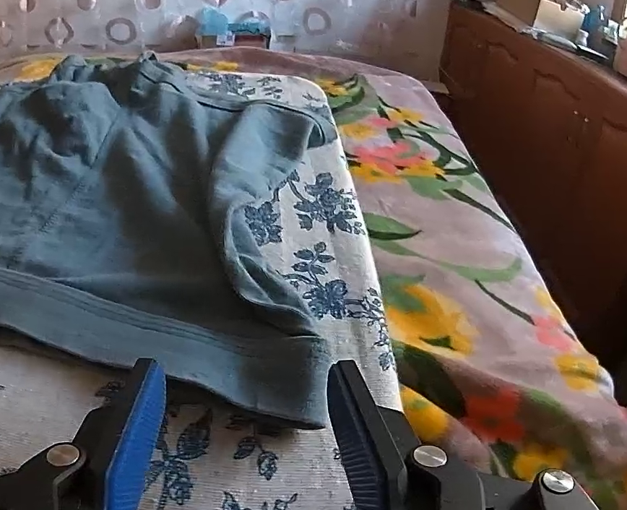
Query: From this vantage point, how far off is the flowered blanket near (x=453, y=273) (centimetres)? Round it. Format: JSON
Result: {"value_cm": 64}
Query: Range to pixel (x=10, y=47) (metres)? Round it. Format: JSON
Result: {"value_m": 1.74}
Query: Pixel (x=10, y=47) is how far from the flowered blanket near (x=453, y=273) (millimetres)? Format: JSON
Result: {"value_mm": 2343}
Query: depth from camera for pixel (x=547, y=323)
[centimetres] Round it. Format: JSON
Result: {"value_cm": 59}
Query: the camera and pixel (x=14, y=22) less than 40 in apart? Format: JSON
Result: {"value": false}
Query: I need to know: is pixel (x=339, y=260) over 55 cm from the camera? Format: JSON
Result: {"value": false}
